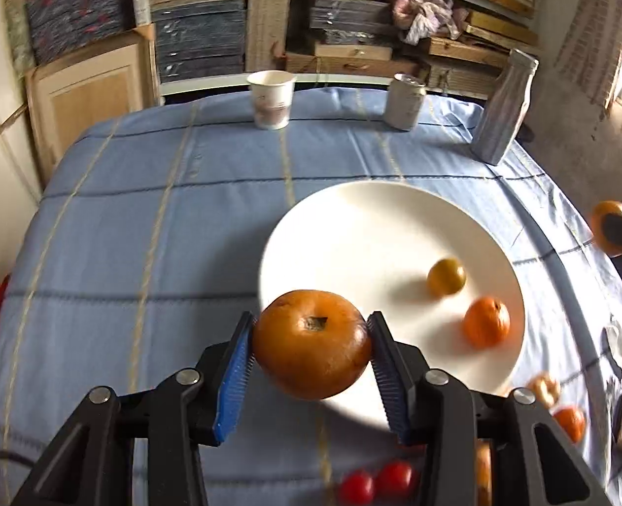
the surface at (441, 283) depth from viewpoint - 10.1in
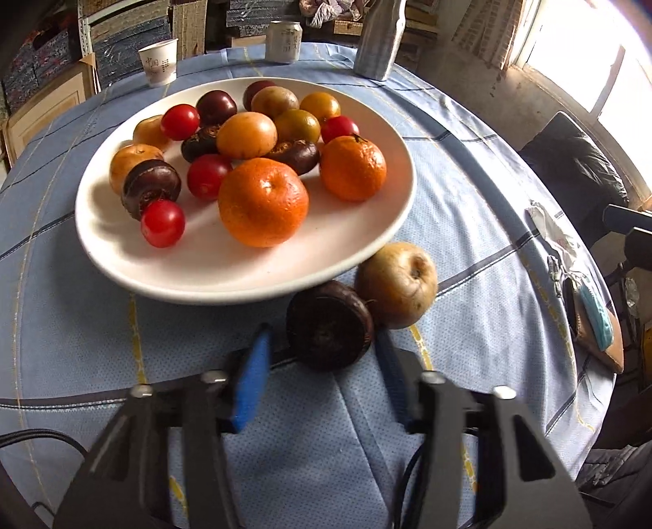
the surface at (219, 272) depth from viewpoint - 4.8in
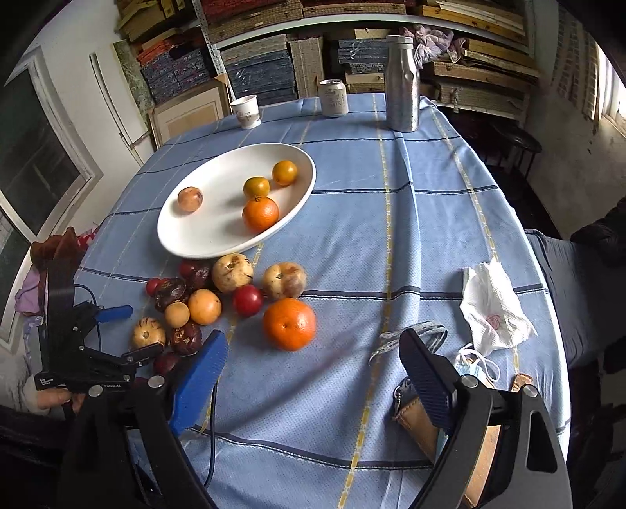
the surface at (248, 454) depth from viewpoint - 6.3in
